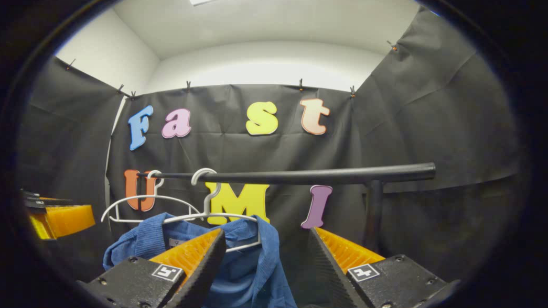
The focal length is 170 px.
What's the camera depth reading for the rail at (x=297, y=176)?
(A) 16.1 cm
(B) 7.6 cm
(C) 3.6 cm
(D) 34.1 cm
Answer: A
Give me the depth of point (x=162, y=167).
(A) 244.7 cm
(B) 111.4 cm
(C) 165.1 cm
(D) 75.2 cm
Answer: D
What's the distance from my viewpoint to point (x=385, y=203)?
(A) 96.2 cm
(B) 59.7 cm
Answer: B
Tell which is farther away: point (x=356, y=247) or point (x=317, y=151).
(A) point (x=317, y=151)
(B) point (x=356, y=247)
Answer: A
